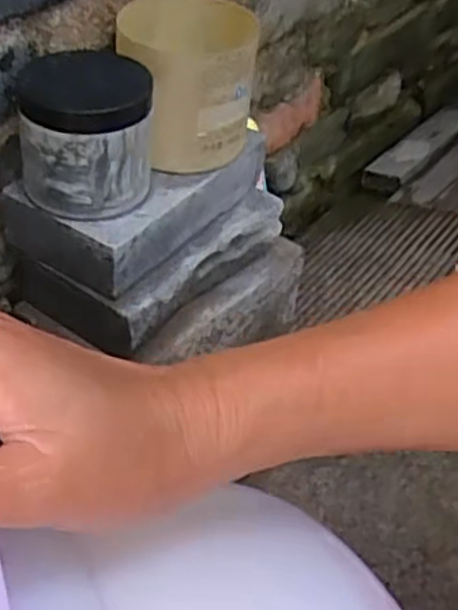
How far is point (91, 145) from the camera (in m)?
0.489
